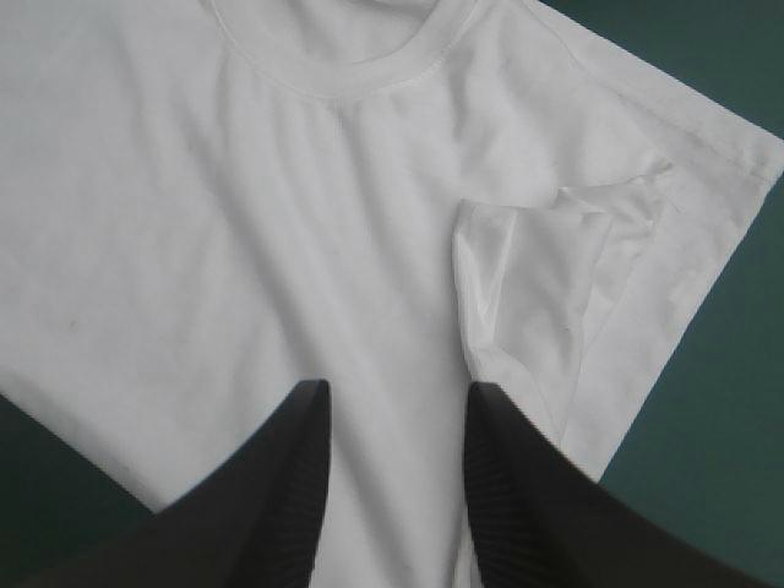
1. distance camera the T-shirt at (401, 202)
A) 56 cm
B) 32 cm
B
